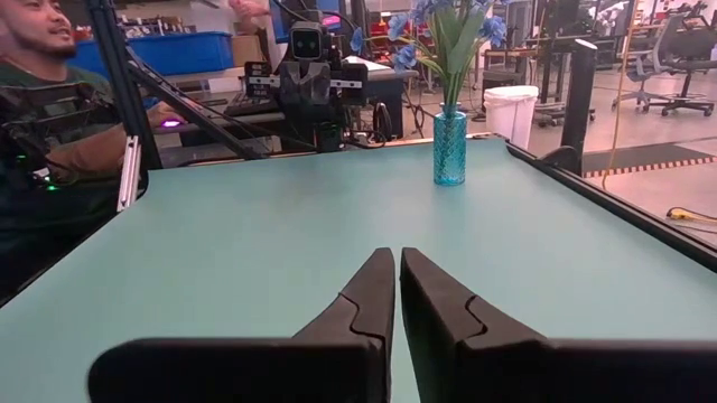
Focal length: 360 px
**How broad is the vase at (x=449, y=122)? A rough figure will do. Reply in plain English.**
My estimate is 47 mm.

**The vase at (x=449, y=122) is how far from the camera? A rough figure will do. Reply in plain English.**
Maybe 537 mm.

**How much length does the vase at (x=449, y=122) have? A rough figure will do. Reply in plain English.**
I'd guess 119 mm.

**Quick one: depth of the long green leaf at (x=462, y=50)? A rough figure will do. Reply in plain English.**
497 mm, roughly.

